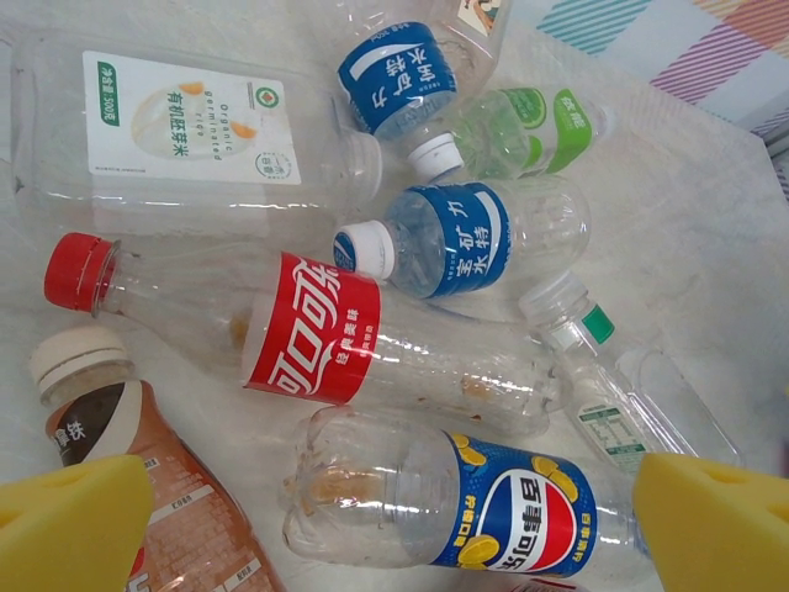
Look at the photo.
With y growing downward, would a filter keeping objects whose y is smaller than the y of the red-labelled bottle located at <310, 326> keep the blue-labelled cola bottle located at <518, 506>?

no

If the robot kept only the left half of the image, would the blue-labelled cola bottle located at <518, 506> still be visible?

no

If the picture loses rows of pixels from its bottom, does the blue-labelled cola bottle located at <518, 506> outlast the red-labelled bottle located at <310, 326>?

no

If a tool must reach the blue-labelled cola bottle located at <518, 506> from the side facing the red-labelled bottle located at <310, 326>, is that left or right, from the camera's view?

left

